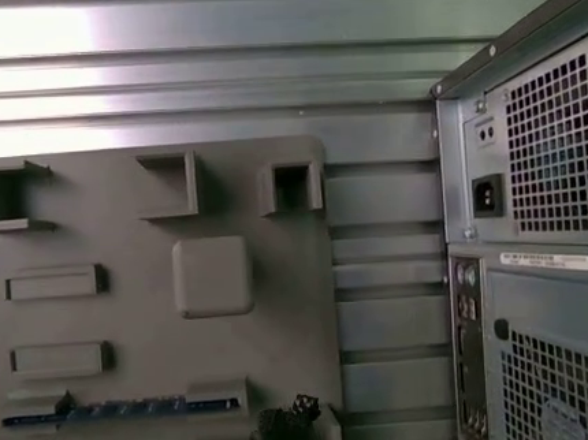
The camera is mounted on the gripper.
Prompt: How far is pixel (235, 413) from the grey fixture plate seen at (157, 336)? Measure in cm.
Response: around 6.6 cm

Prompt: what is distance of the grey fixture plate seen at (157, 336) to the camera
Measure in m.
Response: around 0.326 m

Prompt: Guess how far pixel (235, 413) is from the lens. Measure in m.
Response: around 0.308 m

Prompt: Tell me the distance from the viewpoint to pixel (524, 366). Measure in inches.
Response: around 10.5 in

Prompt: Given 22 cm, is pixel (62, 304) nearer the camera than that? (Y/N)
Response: N

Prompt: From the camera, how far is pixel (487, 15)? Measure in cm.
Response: around 36.5 cm

